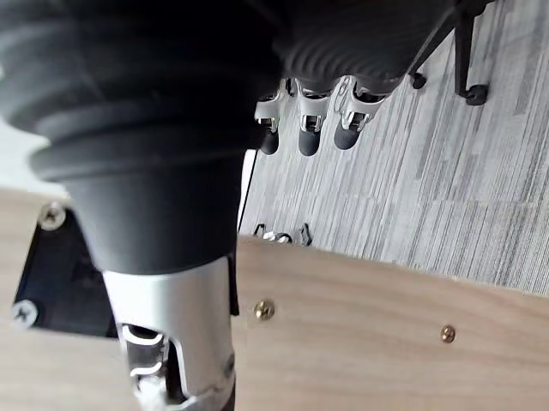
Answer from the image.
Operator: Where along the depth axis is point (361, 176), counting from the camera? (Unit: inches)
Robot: 52.7 inches
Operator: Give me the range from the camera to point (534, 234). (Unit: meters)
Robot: 0.604 meters
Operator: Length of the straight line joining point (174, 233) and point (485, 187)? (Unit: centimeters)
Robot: 94.6 centimeters
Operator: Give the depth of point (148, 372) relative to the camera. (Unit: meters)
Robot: 0.063 meters
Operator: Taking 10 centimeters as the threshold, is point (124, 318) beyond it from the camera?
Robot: nope
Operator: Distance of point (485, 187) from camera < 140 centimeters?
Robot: yep
